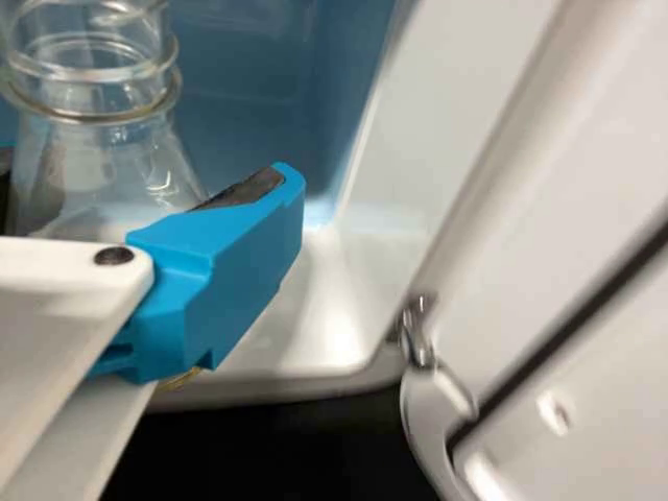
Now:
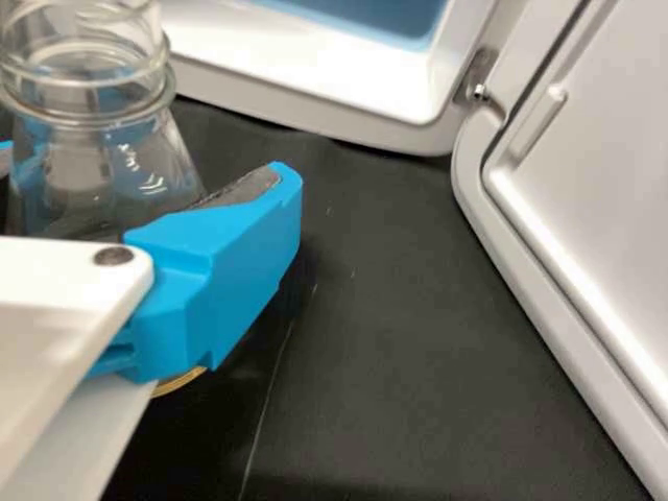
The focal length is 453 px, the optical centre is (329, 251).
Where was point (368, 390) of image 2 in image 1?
out of view
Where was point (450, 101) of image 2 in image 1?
[383, 344]
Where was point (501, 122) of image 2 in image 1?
[467, 408]
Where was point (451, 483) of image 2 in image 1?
out of view
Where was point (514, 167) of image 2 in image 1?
[494, 466]
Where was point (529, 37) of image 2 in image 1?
[490, 315]
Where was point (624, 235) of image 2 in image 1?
out of view
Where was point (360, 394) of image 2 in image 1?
out of view
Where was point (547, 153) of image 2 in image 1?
[550, 477]
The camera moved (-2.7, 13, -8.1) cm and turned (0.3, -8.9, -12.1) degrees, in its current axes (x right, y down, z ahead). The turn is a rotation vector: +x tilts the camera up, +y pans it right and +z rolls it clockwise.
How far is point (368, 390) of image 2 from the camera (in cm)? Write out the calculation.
Same point in image 1: out of view, so can't triangulate
Depth by eye ≈ 18.7 cm
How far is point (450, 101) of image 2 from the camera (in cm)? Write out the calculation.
Same point in image 1: (383, 344)
Lens distortion: small
With the camera's turn undone = (383, 344) rotated by (-0.3, 8.9, 12.1) degrees = (434, 366)
Disparity in y = 366 − 101 = 265 px
Pixels from centre = 366 − 251 = 115 px
Depth = (focal length × move down − pixels from centre × move ahead) ÷ disparity = (453 × 13 − 115 × (-8.1)) ÷ 265 = (5889 − (-931.5)) ÷ 265 = 6820.5 ÷ 265 = 25.7 cm
